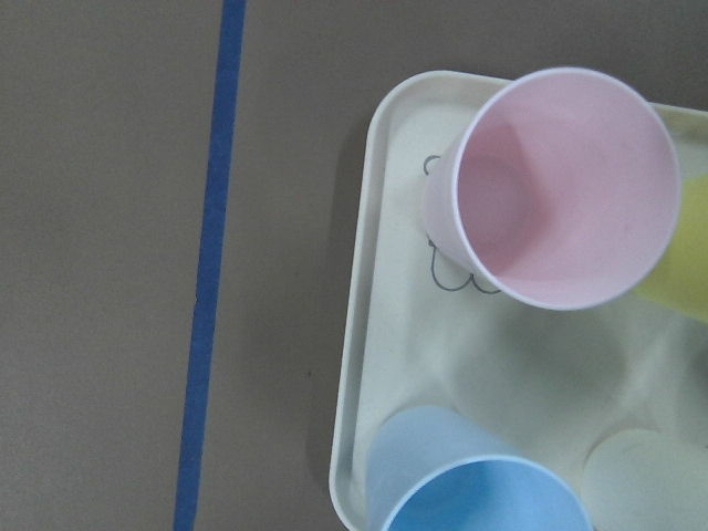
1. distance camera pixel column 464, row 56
The depth is 24.2 cm.
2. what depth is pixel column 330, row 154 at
Looks like 23.7 cm.
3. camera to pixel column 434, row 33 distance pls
Somewhere near 23.9 cm.
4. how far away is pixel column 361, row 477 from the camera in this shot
About 24.6 cm from the camera.
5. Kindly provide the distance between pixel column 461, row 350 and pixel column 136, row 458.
I'd say 15.9 cm.
